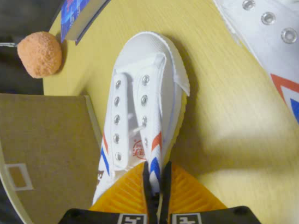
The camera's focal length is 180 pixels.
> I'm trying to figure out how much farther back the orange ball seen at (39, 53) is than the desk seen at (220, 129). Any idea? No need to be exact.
About 19 cm.
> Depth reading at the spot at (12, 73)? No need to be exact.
About 57 cm.
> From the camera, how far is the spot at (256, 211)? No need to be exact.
About 13 cm.
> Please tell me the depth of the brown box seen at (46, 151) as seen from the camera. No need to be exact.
About 21 cm.
